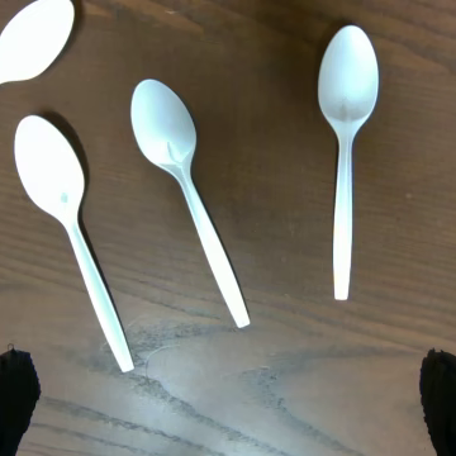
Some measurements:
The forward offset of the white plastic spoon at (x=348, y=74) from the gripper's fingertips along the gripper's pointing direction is 20 centimeters.
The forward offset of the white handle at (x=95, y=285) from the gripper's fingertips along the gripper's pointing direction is 15 centimeters.
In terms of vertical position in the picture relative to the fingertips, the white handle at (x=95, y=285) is further up.
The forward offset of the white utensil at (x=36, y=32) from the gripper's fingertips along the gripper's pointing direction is 21 centimeters.
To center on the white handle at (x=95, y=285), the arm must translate left.
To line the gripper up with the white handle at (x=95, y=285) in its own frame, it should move 8 centimeters left and 8 centimeters down.
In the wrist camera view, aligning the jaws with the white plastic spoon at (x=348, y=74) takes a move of 8 centimeters right and 5 centimeters up.
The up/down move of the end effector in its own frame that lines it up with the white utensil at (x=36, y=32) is 7 centimeters up.
